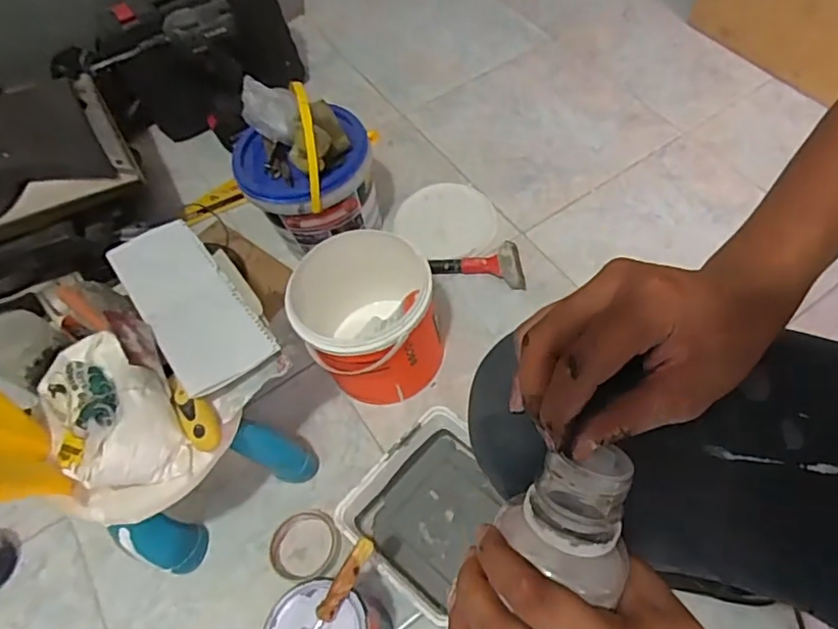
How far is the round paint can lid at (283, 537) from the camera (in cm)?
75.2
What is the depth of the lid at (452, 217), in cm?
102.0
